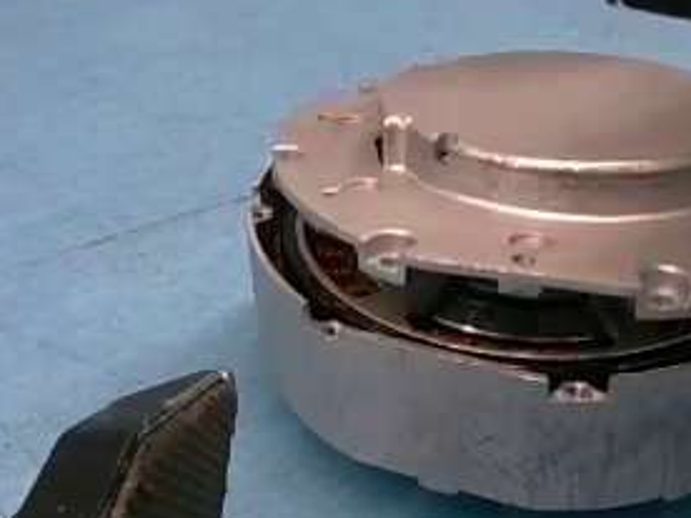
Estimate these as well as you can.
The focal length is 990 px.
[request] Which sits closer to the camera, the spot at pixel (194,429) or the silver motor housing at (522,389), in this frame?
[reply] The spot at pixel (194,429).
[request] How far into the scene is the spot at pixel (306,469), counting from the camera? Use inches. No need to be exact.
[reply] 6 in.
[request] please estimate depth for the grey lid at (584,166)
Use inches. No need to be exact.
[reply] 5 in.
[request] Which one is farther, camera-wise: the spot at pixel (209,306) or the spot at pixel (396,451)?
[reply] The spot at pixel (209,306).
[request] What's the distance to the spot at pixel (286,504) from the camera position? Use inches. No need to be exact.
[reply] 6 in.
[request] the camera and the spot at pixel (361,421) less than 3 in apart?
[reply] No.
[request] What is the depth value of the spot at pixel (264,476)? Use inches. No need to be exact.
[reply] 6 in.
